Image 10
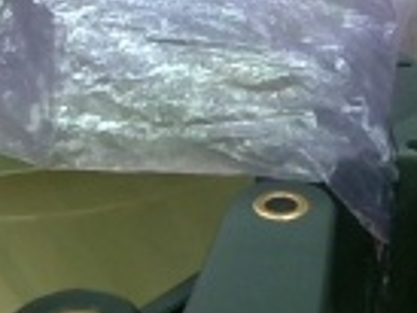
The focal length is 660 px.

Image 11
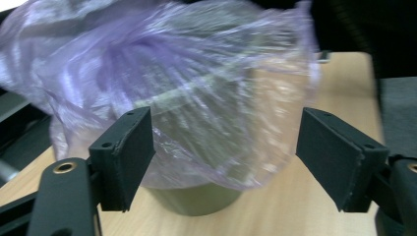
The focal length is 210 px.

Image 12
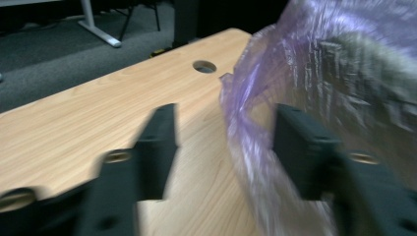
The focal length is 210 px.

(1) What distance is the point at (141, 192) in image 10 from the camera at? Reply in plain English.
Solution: Its depth is about 14.2 cm.
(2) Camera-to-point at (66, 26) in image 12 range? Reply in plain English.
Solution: I'd estimate 172.0 cm.
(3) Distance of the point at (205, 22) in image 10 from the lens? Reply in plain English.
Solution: About 9.5 cm from the camera.
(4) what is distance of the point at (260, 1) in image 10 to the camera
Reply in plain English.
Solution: Depth: 9.5 cm.
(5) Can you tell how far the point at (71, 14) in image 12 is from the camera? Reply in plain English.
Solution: About 179.8 cm from the camera.
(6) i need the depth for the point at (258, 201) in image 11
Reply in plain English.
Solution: The point at (258, 201) in image 11 sits about 27.7 cm away.
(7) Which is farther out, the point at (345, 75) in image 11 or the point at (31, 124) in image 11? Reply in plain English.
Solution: I think the point at (31, 124) in image 11.
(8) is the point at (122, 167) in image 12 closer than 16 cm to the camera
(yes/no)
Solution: Yes
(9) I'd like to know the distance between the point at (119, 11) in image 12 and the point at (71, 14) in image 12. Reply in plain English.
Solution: That's roughly 43.6 cm.
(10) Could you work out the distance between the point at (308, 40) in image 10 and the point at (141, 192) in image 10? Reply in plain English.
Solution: Roughly 6.3 cm.
